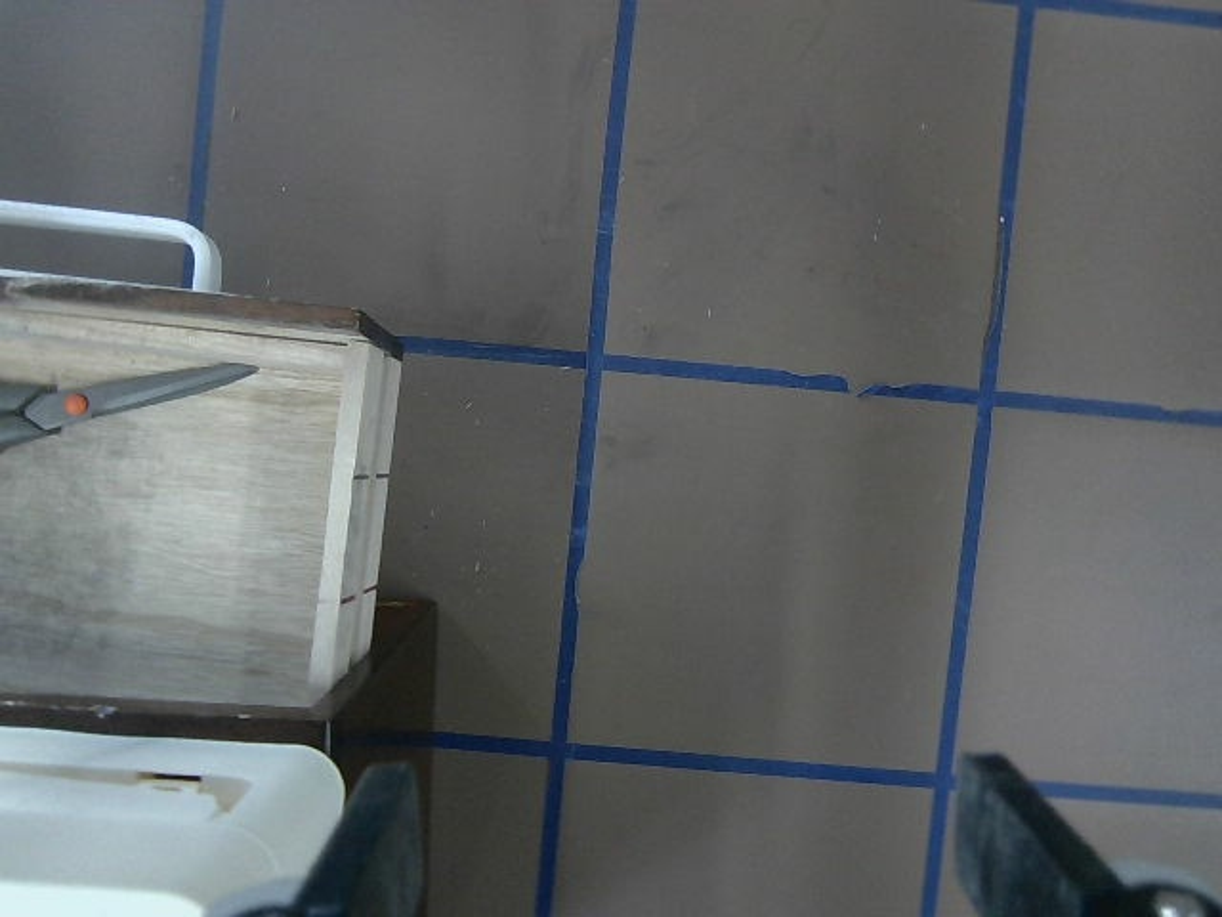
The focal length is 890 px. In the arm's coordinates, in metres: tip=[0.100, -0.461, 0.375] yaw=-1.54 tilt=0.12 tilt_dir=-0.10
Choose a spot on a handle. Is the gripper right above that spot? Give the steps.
Handle: pixel (14, 211)
Spot straight below the gripper: (632, 566)
Gap right in the image ≈ -0.264 m
Gap up in the image ≈ 0.175 m
Image right, in the arm's axes = (cos(yaw), sin(yaw)) = (cos(-1.54), sin(-1.54)) = (0.031, -1.000)
Image up, in the arm's axes = (-sin(yaw), cos(yaw)) = (1.000, 0.031)
Move = gap right × image right + gap up × image up = -0.264 × (0.031, -1.000) + 0.175 × (1.000, 0.031) = (0.167, 0.269) m
New position = tip + move = (0.100, -0.461) + (0.167, 0.269) = (0.267, -0.192) m
Length of the move = √(0.167² + 0.269²) = 0.317 m
Lined up (within 0.02 m)? 0.317 ≥ 0.02, so no
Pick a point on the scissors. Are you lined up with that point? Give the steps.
Scissors: pixel (35, 411)
Spot straight below the gripper: (632, 566)
Gap right in the image ≈ -0.274 m
Gap up in the image ≈ 0.091 m
Image right, in the arm's axes = (cos(yaw), sin(yaw)) = (cos(-1.54), sin(-1.54)) = (0.031, -1.000)
Image up, in the arm's axes = (-sin(yaw), cos(yaw)) = (1.000, 0.031)
Move = gap right × image right + gap up × image up = -0.274 × (0.031, -1.000) + 0.091 × (1.000, 0.031) = (0.083, 0.277) m
New position = tip + move = (0.100, -0.461) + (0.083, 0.277) = (0.183, -0.184) m
Length of the move = √(0.083² + 0.277²) = 0.289 m
Lined up (within 0.02 m)? 0.289 ≥ 0.02, so no
